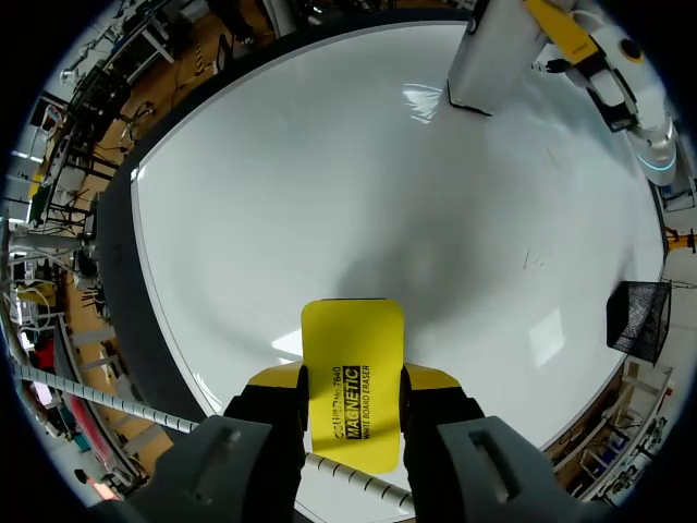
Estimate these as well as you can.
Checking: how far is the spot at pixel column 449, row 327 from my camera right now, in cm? 16.0 centimetres
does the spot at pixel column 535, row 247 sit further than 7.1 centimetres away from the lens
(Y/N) Y
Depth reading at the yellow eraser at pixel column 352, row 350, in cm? 9.8 centimetres
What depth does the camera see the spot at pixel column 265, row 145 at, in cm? 17.0 centimetres
